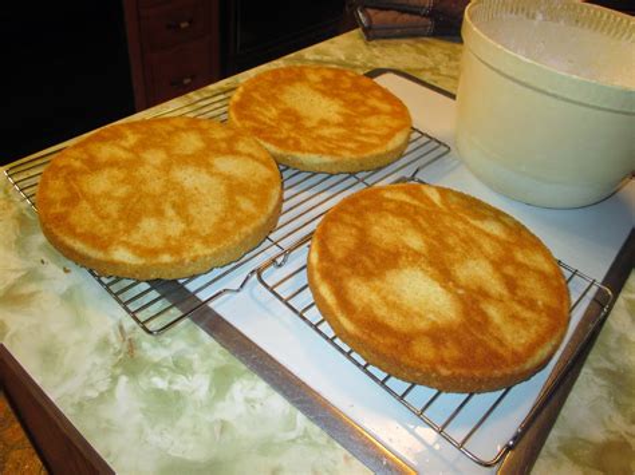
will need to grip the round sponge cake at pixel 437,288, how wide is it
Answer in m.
0.225
